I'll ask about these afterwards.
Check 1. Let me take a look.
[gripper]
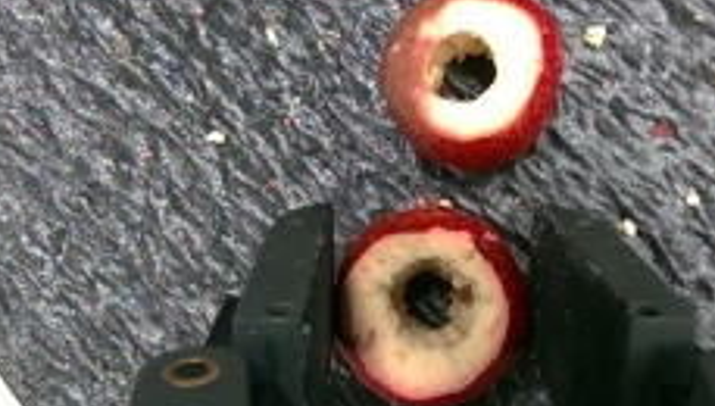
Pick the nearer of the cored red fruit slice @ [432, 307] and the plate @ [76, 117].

The cored red fruit slice.

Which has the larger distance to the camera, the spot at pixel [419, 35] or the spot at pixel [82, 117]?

The spot at pixel [82, 117] is further.

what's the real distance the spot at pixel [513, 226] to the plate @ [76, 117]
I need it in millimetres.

Approximately 83 millimeters.

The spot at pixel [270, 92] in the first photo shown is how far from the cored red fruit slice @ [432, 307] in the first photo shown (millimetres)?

Close to 54 millimeters.

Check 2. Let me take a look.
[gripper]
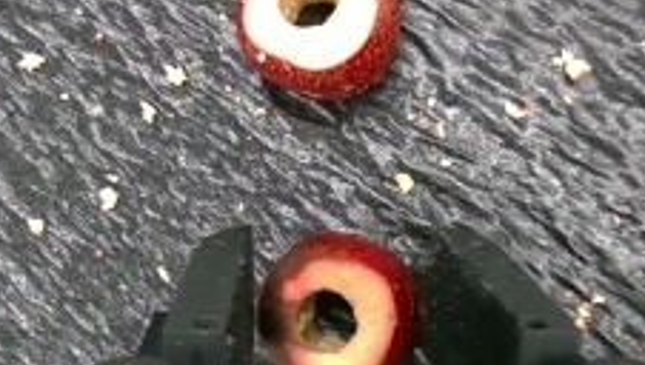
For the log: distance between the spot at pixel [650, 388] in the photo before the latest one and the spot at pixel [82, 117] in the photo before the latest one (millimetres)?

Straight line: 107 millimeters.

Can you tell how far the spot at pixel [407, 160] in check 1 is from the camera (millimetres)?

Somewhere near 120 millimeters.

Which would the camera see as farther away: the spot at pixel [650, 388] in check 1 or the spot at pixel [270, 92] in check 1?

The spot at pixel [270, 92] in check 1 is further away.

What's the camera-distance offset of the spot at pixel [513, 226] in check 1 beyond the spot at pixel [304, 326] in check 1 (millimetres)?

About 46 millimeters.

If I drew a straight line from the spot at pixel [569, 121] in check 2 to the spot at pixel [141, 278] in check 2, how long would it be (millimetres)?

About 88 millimeters.

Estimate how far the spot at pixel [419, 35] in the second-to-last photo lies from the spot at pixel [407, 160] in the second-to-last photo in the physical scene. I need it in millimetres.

Close to 25 millimeters.

